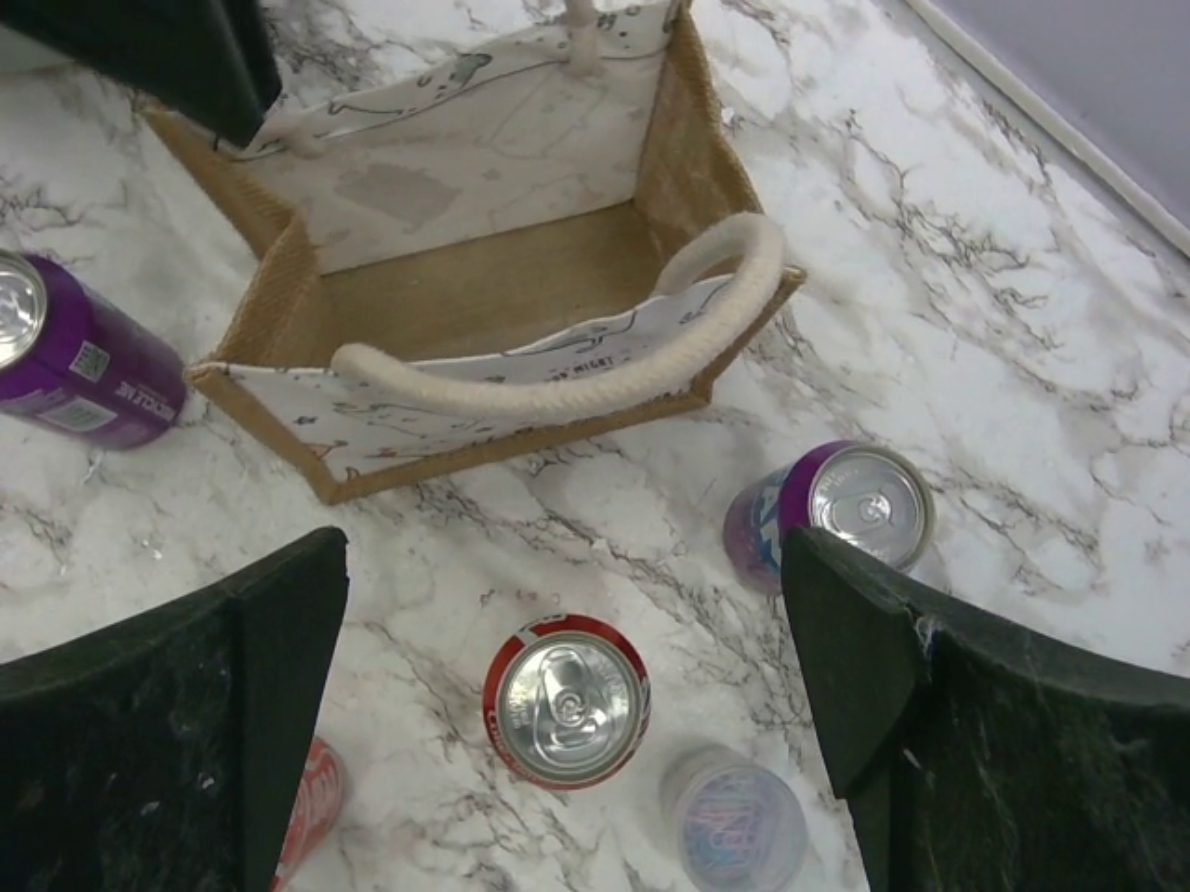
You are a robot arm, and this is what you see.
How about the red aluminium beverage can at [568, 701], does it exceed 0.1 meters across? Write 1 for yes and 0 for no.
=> 0
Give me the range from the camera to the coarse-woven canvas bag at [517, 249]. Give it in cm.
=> 41.7 centimeters.
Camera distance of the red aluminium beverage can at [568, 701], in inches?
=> 10.5 inches.
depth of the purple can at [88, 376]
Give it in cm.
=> 30.3 centimeters.
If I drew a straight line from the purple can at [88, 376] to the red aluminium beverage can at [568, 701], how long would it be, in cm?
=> 24.0 centimeters.
